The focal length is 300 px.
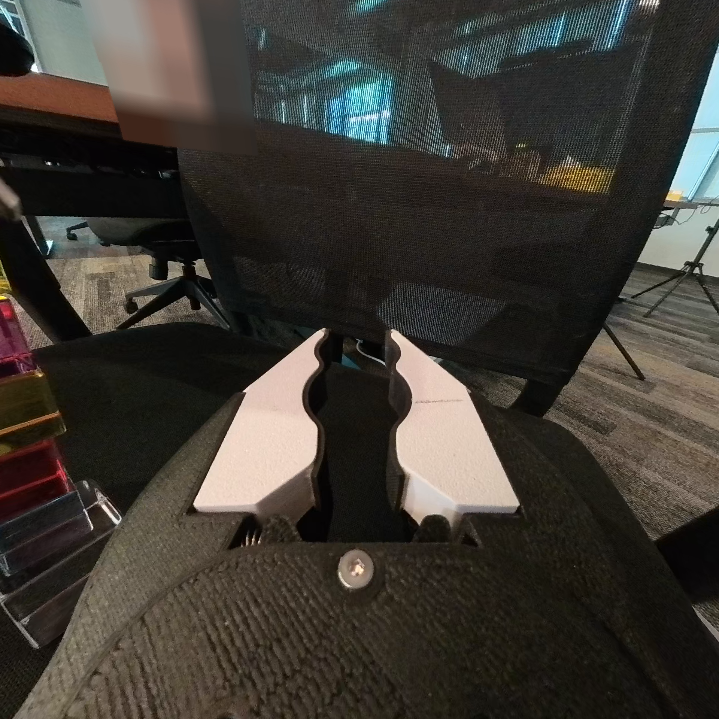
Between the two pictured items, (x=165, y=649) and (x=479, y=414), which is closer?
(x=165, y=649)

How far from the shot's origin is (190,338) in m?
0.354

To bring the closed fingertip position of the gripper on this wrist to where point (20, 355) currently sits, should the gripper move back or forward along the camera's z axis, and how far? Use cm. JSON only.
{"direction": "back", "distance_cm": 5.5}

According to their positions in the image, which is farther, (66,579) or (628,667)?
(66,579)

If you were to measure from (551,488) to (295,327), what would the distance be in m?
1.410

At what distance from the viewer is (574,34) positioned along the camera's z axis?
20.8 cm

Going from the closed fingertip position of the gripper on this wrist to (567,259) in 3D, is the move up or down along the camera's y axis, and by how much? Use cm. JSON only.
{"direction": "up", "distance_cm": 7.1}

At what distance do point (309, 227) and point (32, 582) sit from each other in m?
0.320

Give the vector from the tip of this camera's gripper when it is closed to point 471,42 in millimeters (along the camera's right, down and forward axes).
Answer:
(85, -228, 76)

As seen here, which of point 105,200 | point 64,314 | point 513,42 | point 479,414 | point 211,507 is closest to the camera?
point 211,507

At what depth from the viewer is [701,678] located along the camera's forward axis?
11.9 cm

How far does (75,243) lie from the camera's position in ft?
8.364

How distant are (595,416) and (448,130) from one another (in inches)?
45.59

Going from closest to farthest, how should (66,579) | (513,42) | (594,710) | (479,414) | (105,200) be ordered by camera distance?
(594,710) < (479,414) < (66,579) < (513,42) < (105,200)

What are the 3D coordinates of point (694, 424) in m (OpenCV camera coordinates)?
(1.173, 0.226, 1.055)

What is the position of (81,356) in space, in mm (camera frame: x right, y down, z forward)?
(-265, -3, 287)

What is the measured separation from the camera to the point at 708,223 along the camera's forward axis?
336.0 cm

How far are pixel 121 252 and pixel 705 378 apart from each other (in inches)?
148.25

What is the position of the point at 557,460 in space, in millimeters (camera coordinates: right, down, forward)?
(147, 75, 224)

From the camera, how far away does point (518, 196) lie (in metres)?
0.248

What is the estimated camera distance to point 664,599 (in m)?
0.144

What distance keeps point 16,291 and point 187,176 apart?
7.82 inches

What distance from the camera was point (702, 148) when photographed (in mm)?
3320

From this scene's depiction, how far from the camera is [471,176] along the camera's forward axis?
255 millimetres

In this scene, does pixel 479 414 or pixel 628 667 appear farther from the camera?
pixel 479 414

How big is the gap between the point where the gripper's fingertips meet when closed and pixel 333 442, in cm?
11.9

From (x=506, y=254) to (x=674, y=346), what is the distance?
2138mm
